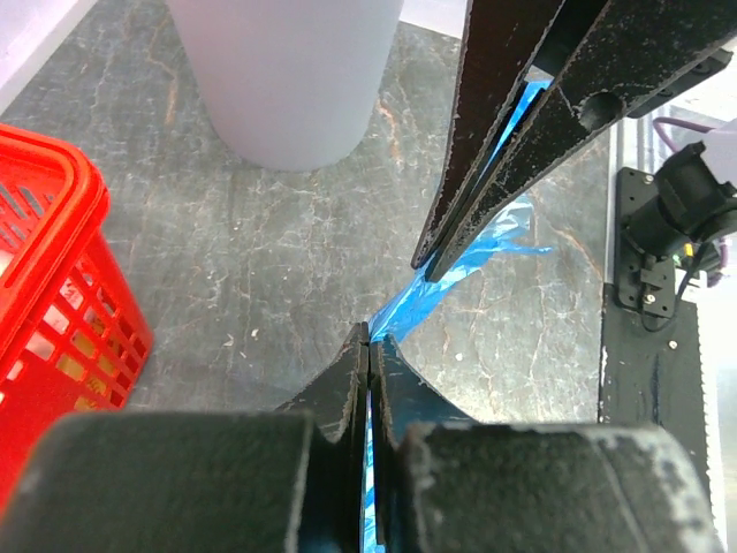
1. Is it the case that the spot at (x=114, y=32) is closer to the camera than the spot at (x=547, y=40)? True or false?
False
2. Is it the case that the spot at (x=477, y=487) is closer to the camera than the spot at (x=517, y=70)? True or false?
True
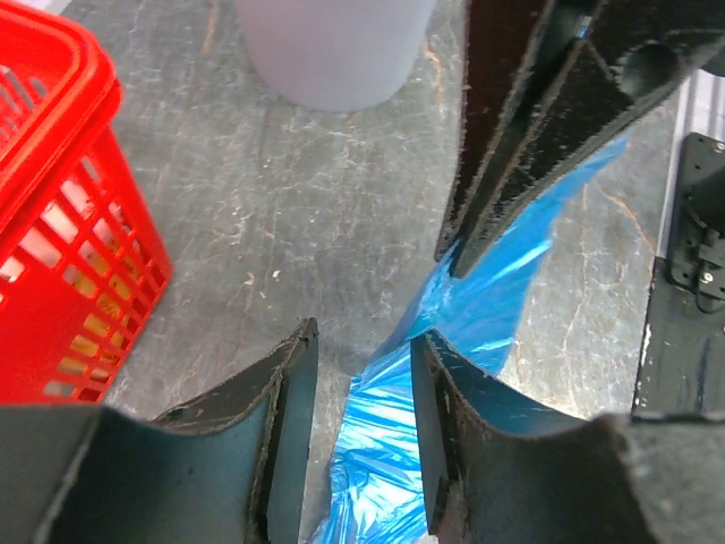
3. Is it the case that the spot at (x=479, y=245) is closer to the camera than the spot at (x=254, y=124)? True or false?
True
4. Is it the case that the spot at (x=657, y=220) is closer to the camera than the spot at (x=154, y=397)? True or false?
False
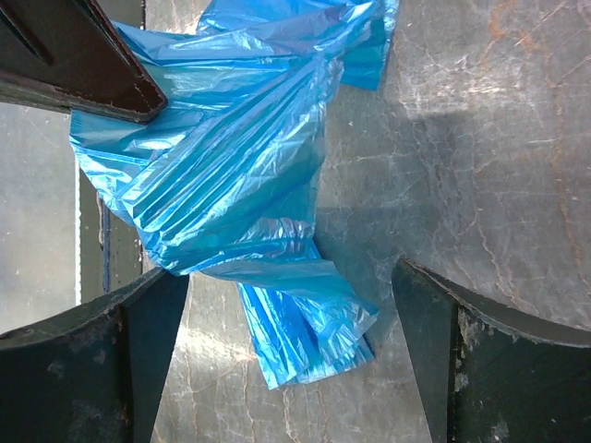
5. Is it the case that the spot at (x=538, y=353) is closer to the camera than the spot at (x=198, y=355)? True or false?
True
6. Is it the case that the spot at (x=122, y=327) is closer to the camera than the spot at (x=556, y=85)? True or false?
True
